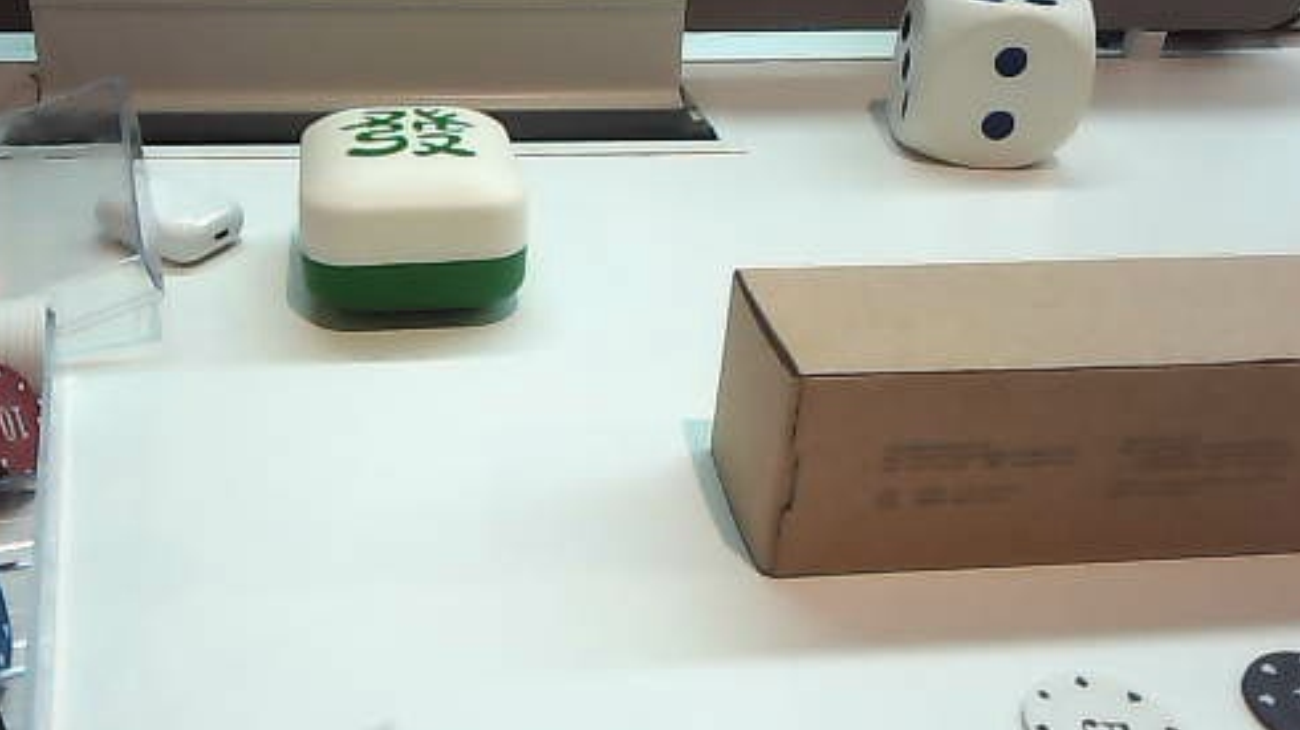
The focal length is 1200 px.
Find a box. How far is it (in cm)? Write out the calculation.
Pixel: (1038, 407)
Opposite edges: (1017, 263), (1025, 566)
Size in the image = √((1025 - 1017)² + (566 - 263)²) = 303 px
Real size ≈ 9.0 cm
Depth = focal length · real size / size in the image = 1200 · 9.0 / 303 = 35.6 cm
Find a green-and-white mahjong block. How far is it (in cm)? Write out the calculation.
Pixel: (412, 205)
Opposite edges: (298, 213), (526, 213)
Size in the image = 526 - 298 = 228 px
Real size ≈ 8.4 cm
Depth = focal length · real size / size in the image = 1200 · 8.4 / 228 = 44.2 cm
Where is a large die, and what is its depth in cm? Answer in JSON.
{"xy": [993, 65], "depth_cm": 59.0}
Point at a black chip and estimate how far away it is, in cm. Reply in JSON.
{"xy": [1293, 702], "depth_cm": 30.5}
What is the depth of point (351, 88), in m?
0.694
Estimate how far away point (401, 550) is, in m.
0.350
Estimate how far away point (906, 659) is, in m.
0.317
